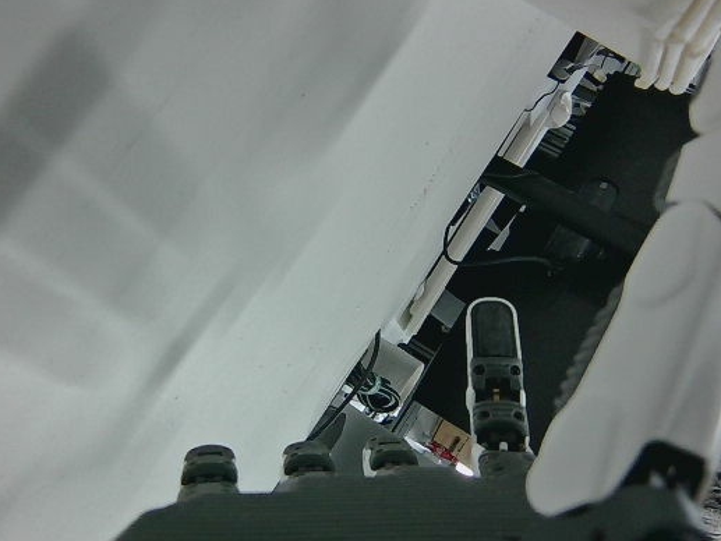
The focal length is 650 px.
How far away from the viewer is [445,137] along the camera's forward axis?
428 millimetres

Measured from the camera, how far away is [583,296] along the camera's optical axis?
763mm

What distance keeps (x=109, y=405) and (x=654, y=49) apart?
22.5 centimetres

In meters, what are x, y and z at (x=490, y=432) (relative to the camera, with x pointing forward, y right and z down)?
(0.226, 0.045, 0.057)

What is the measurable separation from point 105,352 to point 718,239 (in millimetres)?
191

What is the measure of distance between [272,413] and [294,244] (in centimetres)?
15.7

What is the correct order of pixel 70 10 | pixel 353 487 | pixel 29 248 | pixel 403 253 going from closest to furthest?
pixel 353 487
pixel 70 10
pixel 29 248
pixel 403 253

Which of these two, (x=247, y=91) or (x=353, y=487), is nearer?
(x=353, y=487)

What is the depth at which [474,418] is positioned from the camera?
0.762 ft

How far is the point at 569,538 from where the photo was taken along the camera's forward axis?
85 mm

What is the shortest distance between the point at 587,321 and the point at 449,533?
0.702 metres

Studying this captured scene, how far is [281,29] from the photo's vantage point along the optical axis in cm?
21.1

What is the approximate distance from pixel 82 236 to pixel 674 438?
0.513 ft

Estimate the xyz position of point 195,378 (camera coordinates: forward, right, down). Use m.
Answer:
(0.294, -0.075, 0.049)

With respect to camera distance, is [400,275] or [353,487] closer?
[353,487]

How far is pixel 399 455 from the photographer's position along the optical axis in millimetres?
218

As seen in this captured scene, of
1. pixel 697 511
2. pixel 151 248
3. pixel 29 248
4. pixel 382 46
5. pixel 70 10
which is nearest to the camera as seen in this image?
pixel 697 511

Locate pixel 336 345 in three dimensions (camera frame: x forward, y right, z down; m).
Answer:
(0.469, -0.017, 0.054)

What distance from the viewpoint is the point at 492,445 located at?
0.223 m

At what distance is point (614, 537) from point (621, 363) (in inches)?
0.90

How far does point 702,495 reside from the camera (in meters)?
0.083

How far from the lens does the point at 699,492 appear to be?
0.083m

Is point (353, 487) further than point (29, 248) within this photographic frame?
No
